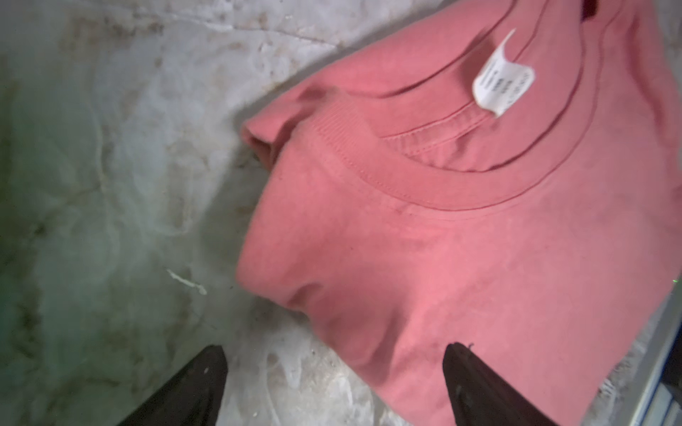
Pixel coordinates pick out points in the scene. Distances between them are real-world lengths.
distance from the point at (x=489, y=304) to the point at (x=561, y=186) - 3.1 inches
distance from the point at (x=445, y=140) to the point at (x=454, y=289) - 2.8 inches
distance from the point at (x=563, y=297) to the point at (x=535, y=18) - 6.0 inches
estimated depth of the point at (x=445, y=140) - 4.7 inches
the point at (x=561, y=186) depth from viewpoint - 5.6 inches
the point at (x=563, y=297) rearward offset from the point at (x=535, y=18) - 0.9 inches
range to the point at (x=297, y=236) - 4.0 inches
